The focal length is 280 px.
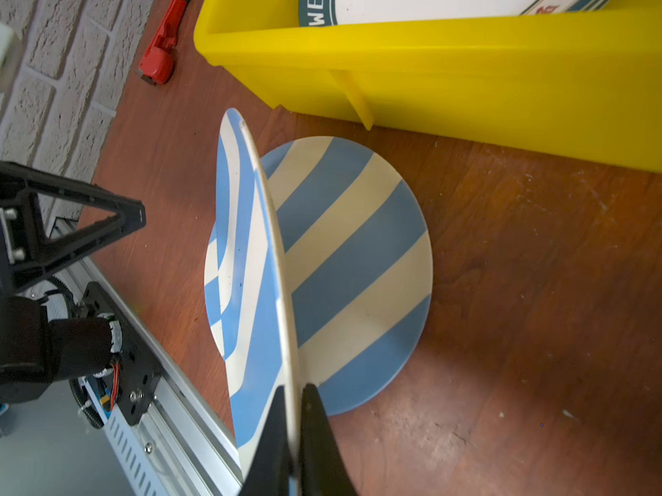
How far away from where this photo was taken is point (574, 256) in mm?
164

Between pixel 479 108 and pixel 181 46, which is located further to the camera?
pixel 181 46

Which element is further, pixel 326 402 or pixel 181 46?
pixel 181 46

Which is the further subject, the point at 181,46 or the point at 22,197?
the point at 181,46

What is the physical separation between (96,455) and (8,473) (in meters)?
0.30

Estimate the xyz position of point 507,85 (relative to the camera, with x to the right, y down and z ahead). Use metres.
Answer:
(0.070, -0.062, 0.122)

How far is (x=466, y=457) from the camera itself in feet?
0.56

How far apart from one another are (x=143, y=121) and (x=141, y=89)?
0.06 metres

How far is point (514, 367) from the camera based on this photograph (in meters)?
0.17

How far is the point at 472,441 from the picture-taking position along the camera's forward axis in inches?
6.73

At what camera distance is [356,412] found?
0.20m

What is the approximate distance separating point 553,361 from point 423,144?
140mm

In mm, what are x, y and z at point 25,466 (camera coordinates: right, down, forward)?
(-485, 328, 387)

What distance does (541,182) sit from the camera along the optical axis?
6.82 inches

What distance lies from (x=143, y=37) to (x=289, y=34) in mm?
456

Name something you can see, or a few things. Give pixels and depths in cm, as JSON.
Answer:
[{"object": "table", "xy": [519, 306], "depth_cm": 17.0}]

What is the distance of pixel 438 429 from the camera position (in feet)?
0.58

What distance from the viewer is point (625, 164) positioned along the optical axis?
15.4 centimetres
